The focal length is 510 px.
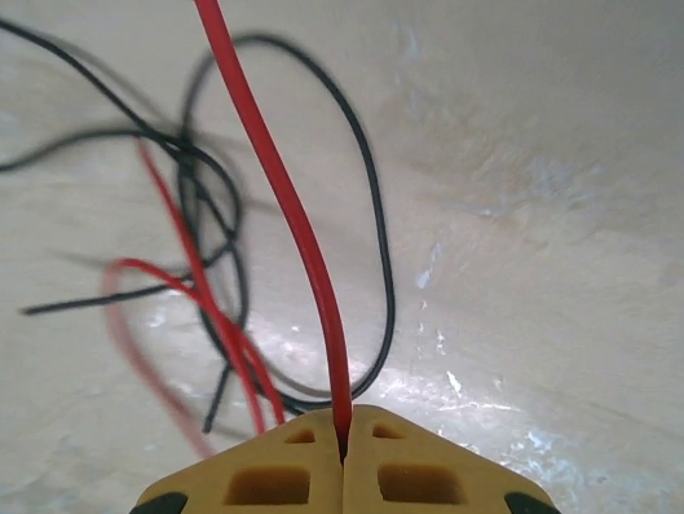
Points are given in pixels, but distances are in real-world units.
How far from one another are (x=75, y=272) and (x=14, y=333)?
4.5 centimetres

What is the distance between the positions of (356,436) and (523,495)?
1.01 inches

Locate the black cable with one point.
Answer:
(379,202)

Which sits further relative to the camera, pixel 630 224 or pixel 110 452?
pixel 110 452

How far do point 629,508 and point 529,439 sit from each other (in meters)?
0.05

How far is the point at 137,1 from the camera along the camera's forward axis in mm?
196

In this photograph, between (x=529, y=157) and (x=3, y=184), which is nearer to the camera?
(x=529, y=157)

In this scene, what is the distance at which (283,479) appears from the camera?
73 mm

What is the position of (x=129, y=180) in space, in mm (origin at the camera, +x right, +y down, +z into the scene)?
(-88, -32, 210)

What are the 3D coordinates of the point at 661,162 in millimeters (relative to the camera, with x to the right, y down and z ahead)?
(114, -34, 180)

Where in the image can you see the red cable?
(283,202)

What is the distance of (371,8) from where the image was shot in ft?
0.60

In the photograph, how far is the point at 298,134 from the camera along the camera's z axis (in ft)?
0.65

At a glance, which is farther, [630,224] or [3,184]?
[3,184]

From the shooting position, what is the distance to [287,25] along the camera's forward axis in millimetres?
190

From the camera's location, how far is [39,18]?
0.20m

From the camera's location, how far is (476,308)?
19.9cm

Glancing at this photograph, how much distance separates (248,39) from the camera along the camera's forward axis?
192 mm

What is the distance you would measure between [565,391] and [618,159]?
0.297ft
